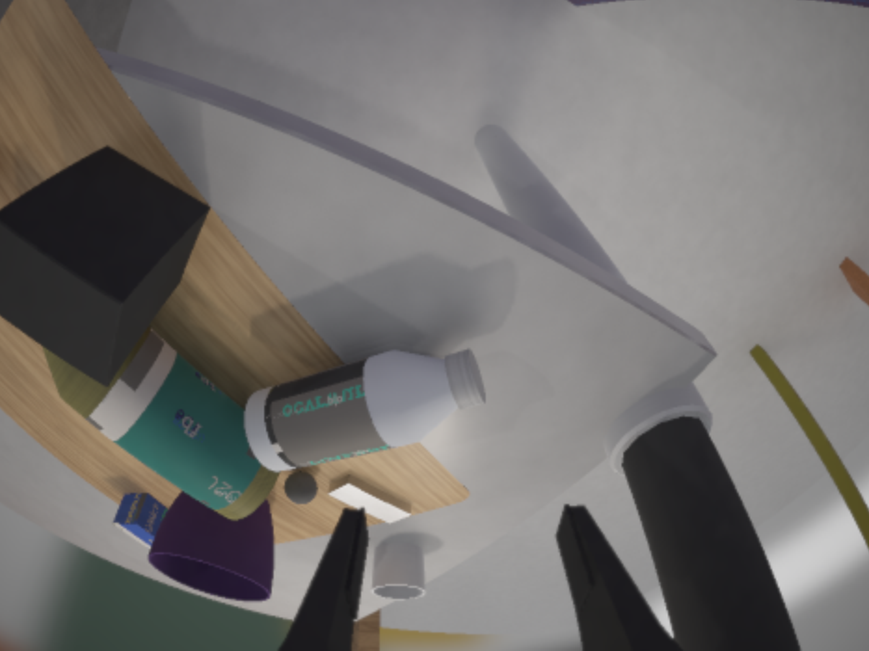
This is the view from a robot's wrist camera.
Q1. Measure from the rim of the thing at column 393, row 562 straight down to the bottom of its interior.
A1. 5 cm

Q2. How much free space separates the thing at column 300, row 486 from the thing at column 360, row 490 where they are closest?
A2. 1 cm

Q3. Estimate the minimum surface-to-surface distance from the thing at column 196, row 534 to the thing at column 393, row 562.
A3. 11 cm

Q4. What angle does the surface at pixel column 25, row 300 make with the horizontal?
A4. 0 deg

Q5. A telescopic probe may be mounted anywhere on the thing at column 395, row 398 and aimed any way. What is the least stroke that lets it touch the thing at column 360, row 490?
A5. 7 cm

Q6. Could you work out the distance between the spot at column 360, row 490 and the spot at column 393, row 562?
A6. 13 cm

